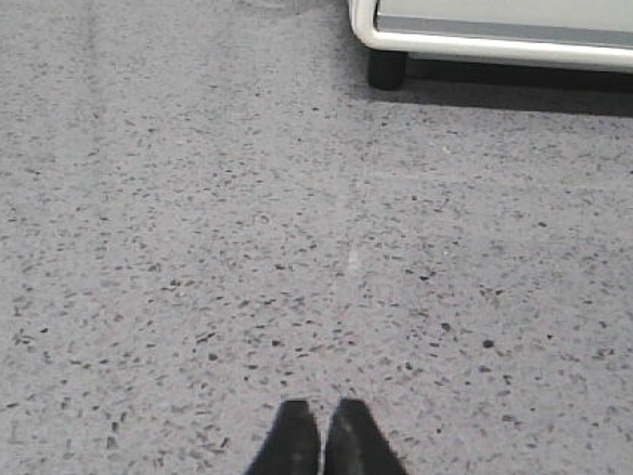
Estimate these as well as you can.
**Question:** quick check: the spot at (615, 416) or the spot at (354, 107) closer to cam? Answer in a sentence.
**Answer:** Depth-wise, of the spot at (615, 416) and the spot at (354, 107), the nearer is the spot at (615, 416).

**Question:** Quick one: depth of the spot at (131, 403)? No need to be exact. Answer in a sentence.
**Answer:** The range from the camera to the spot at (131, 403) is 18 centimeters.

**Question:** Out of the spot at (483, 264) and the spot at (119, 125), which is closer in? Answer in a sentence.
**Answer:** Of the spot at (119, 125) and the spot at (483, 264), the one nearer the lens is the spot at (483, 264).

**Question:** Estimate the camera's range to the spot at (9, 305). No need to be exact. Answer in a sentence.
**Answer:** In this image, the depth of the spot at (9, 305) is roughly 21 centimeters.

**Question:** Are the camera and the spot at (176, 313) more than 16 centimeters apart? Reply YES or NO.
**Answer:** YES

